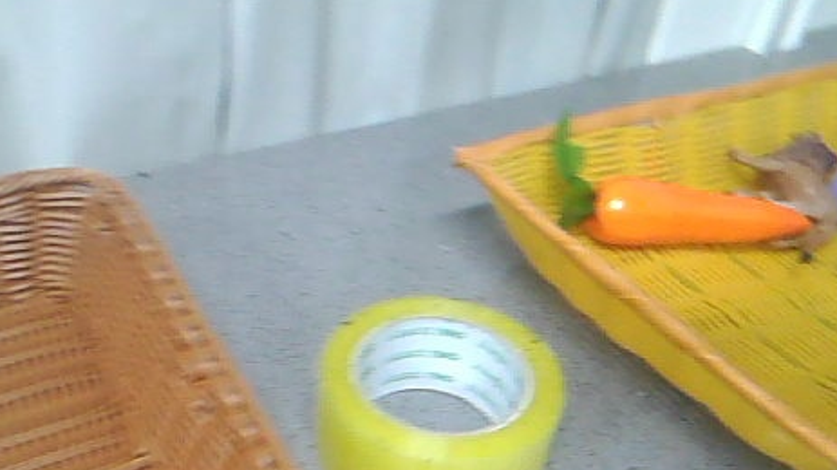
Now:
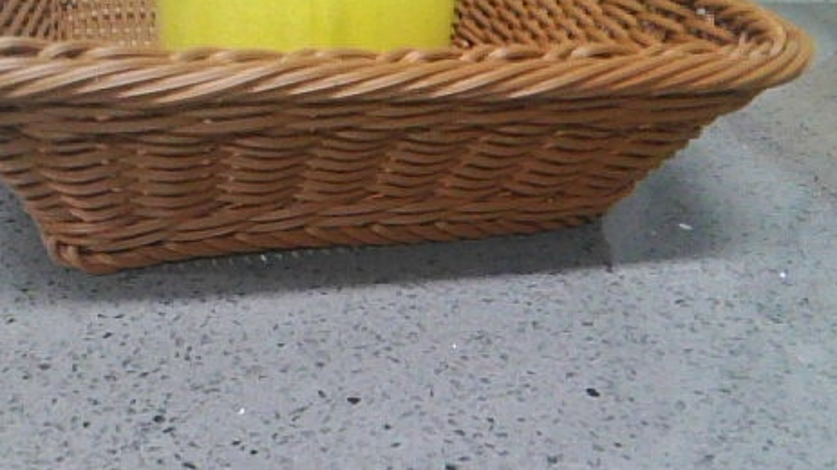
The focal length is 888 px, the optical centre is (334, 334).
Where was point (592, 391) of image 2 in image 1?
out of view
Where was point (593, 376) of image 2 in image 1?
out of view
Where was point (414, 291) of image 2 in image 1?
out of view
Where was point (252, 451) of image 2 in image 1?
out of view
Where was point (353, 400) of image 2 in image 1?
out of view
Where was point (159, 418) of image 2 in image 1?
out of view
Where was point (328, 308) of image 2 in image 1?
out of view
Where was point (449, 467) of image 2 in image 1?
out of view
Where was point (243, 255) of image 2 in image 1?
out of view
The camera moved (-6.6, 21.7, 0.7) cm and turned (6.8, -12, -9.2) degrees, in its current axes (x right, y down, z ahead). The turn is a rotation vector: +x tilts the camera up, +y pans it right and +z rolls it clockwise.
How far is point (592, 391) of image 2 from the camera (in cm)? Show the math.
In image 1: out of view, so can't triangulate
Depth ≈ 21.9 cm
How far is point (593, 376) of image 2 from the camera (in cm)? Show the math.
In image 1: out of view, so can't triangulate
Depth ≈ 22.4 cm
